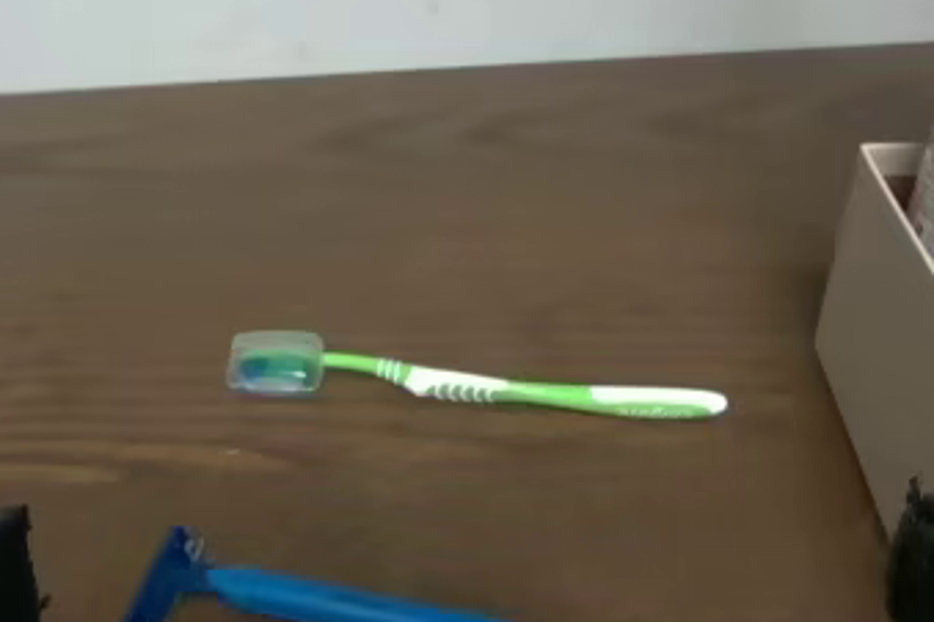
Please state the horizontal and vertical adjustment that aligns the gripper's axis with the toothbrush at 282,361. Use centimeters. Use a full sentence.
Aligning the claw with the toothbrush at 282,361 in the end effector's frame takes 6.3 centimeters to the left and 12.7 centimeters down.
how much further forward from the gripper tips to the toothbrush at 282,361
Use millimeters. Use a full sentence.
The toothbrush at 282,361 lies ahead of the gripper tips, along the gripper axis, by 220 millimeters.
